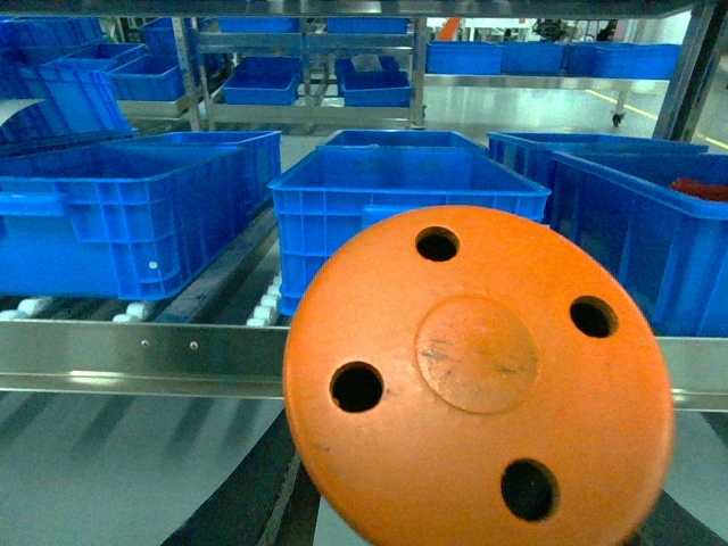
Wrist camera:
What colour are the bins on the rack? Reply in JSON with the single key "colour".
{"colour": "blue"}
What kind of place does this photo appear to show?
A warehouse or storage area
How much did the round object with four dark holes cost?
The photo can't show its price.
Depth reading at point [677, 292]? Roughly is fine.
roughly 21 inches
